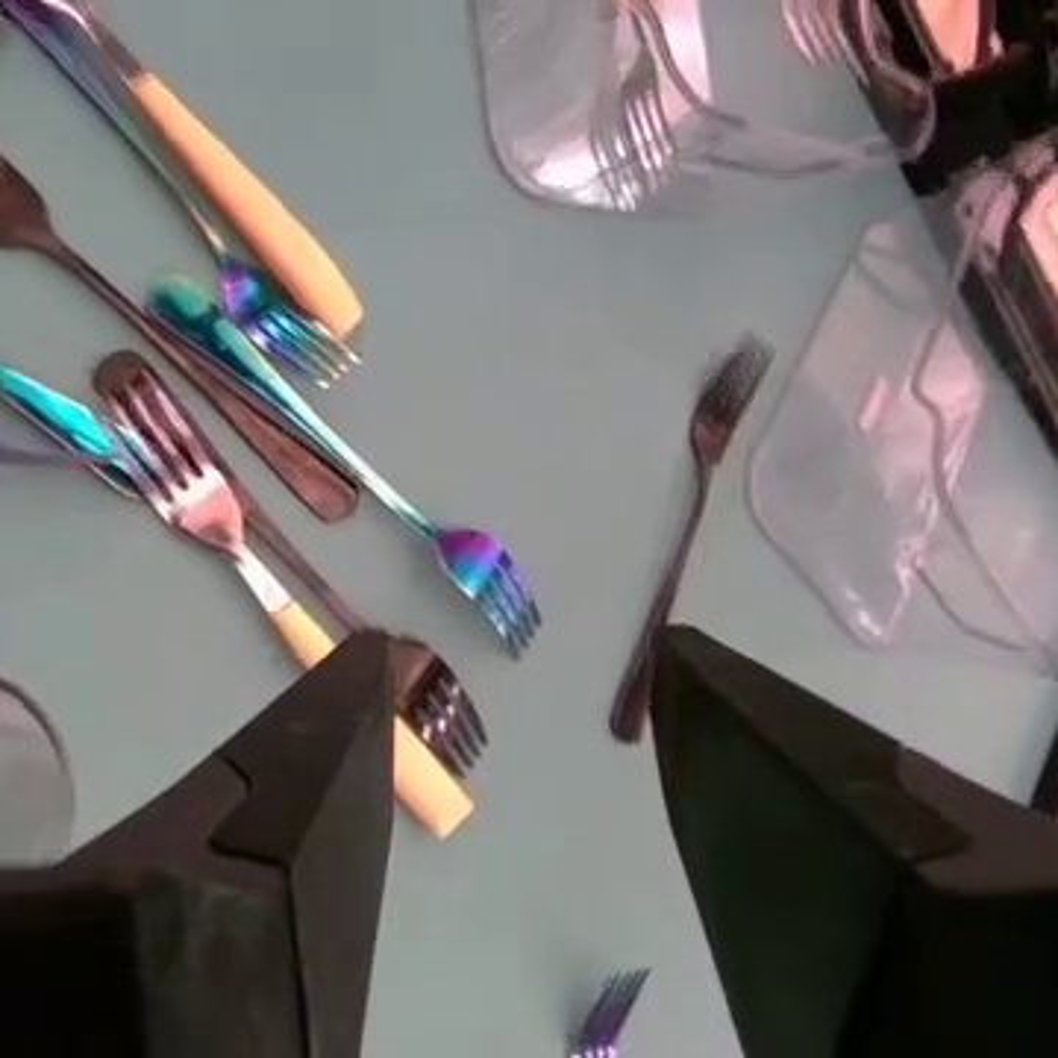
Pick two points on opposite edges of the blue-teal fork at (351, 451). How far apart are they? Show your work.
Actual size ≈ 19.6 cm
Edges: (166, 277), (537, 626)
Apparent size = √((537 - 166)² + (626 - 277)²) = 509 px
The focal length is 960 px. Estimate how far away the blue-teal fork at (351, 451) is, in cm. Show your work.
Distance from the camera = focal length × actual size / apparent size = 960 × 19.6 / 509 = 37.0 cm
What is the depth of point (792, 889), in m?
0.073
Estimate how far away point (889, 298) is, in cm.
56.5
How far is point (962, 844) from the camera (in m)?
0.061
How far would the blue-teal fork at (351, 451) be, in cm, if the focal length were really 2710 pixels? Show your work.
Distance from the camera = focal length × actual size / apparent size = 2710 × 19.6 / 509 = 104.4 cm
